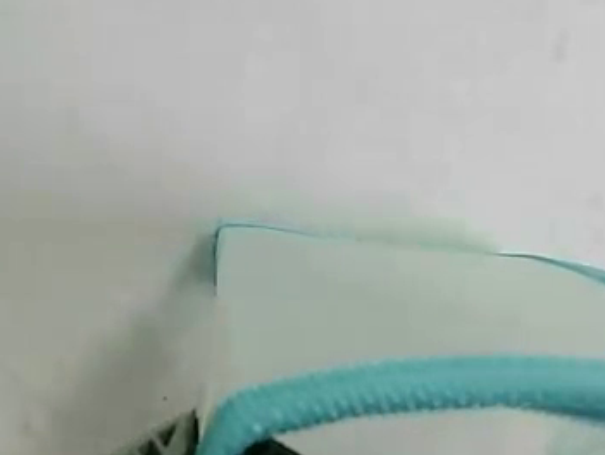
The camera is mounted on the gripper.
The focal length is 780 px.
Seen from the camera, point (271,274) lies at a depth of 9.5 inches.
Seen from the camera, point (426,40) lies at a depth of 11.3 inches.
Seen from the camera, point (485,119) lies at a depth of 11.4 inches.
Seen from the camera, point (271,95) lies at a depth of 10.9 inches.
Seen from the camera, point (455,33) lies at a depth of 11.3 inches.
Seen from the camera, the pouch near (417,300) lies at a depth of 9.6 inches.
